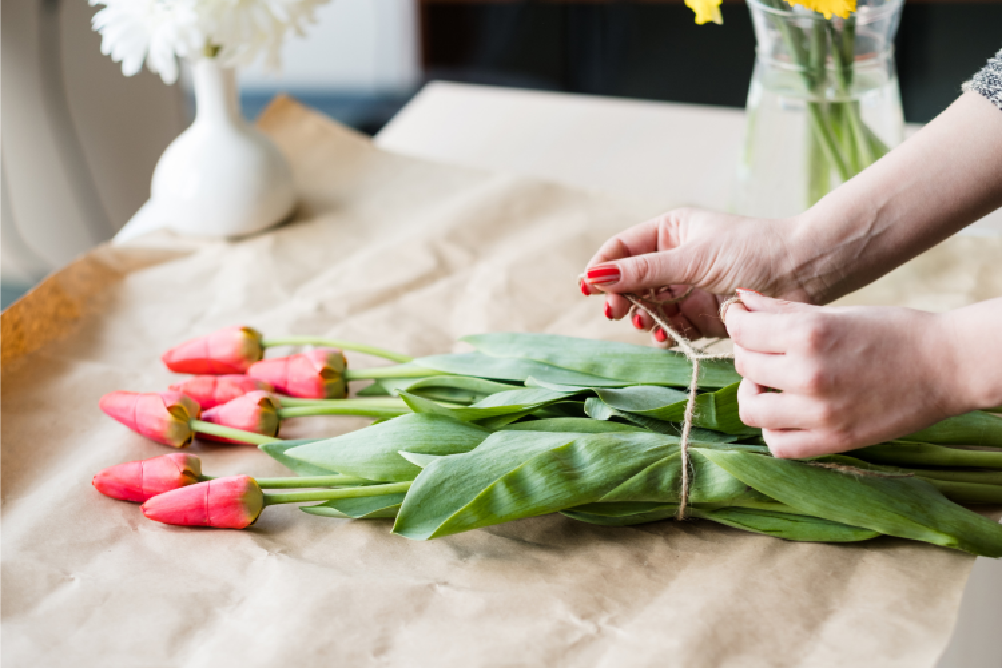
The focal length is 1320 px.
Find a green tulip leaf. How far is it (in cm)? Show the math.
Location: (604, 360)
Edges: (462, 338), (740, 378)
Apparent size = √((740 − 462)² + (378 − 338)²) = 281 px
Actual size ≈ 15.9 cm
Depth = focal length × actual size ÷ apparent size = 1320 × 15.9 ÷ 281 = 74.7 cm
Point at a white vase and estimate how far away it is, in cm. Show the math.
Location: (221, 167)
Edges: (210, 59), (227, 235)
Apparent size = √((227 − 210)² + (235 − 59)²) = 177 px
Actual size ≈ 13.6 cm
Depth = focal length × actual size ÷ apparent size = 1320 × 13.6 ÷ 177 = 101.4 cm
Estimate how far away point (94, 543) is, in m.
0.70
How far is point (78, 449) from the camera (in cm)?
78.6
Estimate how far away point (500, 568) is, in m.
0.69
